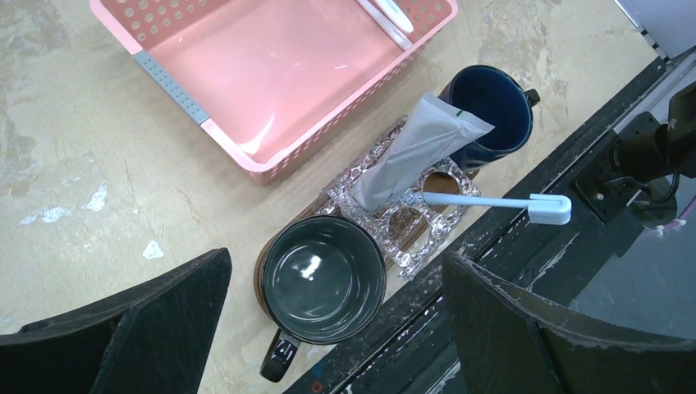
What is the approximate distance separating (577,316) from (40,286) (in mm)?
394

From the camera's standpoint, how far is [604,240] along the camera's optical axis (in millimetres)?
450

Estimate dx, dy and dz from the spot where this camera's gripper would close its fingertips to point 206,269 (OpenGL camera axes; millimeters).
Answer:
(-44, 0, 26)

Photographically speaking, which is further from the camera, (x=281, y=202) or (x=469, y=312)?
(x=281, y=202)

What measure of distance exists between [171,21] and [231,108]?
0.108m

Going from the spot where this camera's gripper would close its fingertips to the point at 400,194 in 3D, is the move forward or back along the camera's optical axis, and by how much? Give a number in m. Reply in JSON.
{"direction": "forward", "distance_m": 0.116}

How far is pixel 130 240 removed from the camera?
32.8 cm

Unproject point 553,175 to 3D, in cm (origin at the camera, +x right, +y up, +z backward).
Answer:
(26.6, 3.1, -46.5)

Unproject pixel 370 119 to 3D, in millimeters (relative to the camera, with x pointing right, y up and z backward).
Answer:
(21, 94, -419)

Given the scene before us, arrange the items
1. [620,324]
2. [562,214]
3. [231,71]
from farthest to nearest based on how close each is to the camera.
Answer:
1. [620,324]
2. [231,71]
3. [562,214]

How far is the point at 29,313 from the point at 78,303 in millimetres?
35

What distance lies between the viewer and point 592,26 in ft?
1.815

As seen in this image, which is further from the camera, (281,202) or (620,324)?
(620,324)

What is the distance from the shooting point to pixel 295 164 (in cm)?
38.4

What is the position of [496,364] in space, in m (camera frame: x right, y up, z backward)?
(0.038, -0.044, -0.092)

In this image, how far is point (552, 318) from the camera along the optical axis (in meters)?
0.078

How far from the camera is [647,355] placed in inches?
1.81

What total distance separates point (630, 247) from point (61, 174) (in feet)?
2.146

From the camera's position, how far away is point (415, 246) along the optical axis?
0.283 meters

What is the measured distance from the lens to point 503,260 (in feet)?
1.358

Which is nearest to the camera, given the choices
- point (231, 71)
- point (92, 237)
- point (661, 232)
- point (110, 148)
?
point (92, 237)

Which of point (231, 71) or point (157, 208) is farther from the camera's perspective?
point (231, 71)

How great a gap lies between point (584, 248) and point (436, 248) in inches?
10.64

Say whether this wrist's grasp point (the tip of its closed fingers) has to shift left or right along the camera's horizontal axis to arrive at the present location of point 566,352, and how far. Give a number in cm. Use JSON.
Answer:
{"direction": "right", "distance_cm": 4.6}

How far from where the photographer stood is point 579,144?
0.489m

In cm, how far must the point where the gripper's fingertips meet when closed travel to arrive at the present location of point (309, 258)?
18.1

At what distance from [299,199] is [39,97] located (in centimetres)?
26.7
